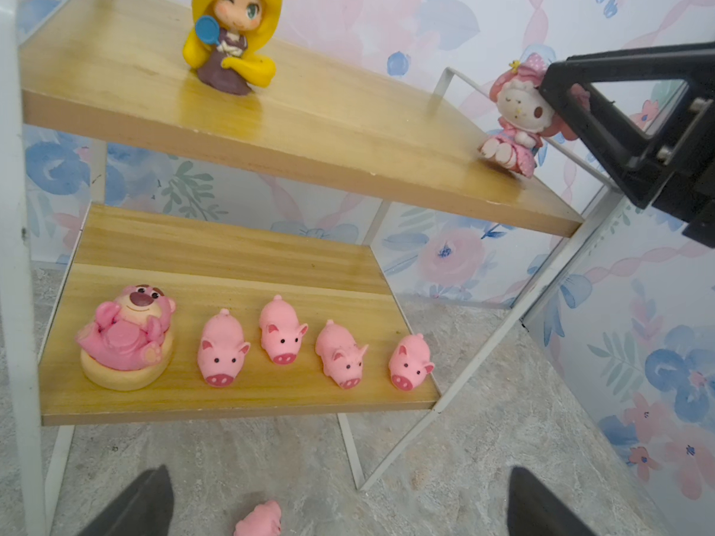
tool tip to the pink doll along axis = 18.1 cm
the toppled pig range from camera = 33.8 cm
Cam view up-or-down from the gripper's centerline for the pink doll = up
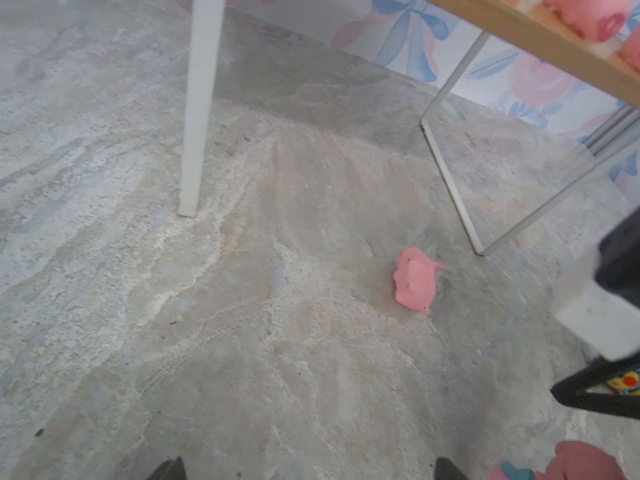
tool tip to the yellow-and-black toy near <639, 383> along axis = 15.0 cm
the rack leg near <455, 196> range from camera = 36.4 cm
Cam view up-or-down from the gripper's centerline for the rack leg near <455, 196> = up
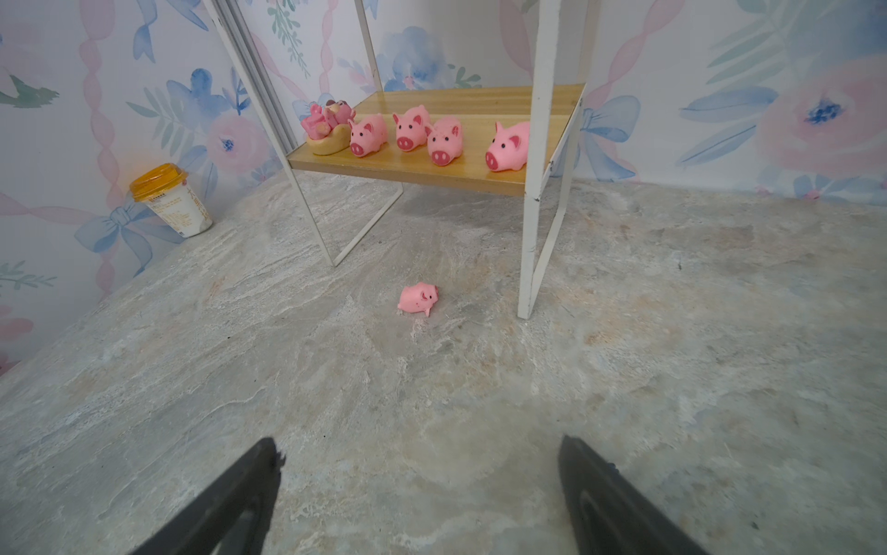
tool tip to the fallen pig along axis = 25.3 cm
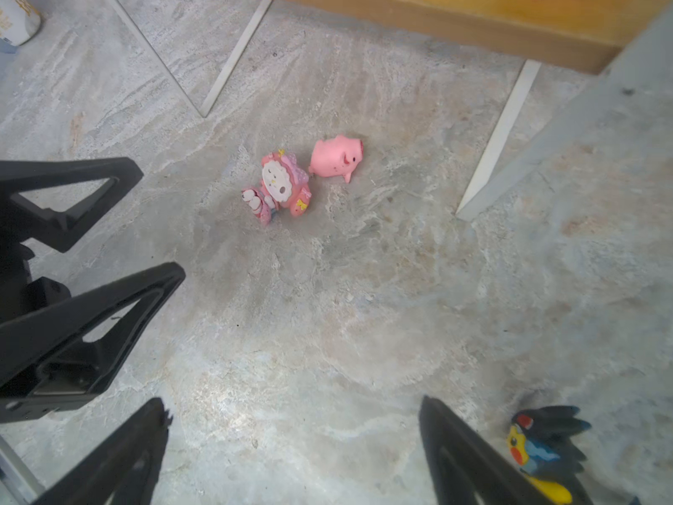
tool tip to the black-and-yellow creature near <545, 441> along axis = 4.1 cm
